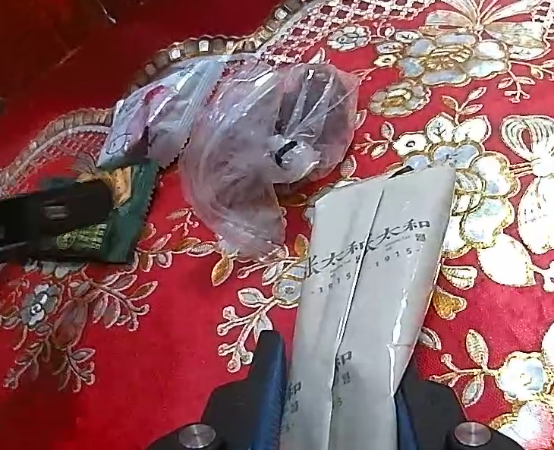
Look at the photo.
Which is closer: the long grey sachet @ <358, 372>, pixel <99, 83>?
The long grey sachet @ <358, 372>

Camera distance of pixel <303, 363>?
10.6 centimeters

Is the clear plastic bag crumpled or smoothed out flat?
The clear plastic bag is crumpled.

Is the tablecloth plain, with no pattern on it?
No, it's covered in flowers.

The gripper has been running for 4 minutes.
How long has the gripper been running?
It has been running for 4 minutes.

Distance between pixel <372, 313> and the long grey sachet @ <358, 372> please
1.4 centimeters

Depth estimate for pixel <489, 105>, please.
18.0 centimeters

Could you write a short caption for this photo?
A gripper reaches for packets and a plastic bag scattered on an ornate red and gold tablecloth.

